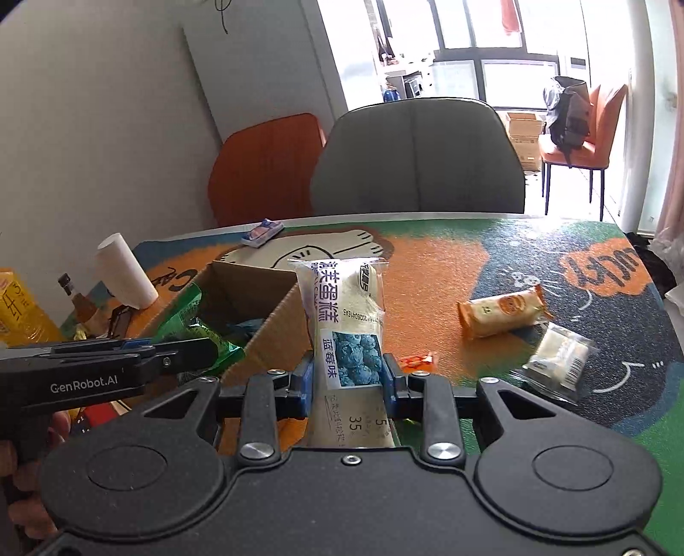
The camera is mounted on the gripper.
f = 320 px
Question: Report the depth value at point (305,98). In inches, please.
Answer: 34.6

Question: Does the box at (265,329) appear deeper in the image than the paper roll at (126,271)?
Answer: No.

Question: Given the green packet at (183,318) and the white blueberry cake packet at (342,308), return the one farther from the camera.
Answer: green packet

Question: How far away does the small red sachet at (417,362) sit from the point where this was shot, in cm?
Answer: 28.1

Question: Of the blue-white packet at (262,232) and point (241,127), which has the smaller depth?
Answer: blue-white packet at (262,232)

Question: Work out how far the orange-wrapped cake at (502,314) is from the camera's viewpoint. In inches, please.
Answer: 11.9

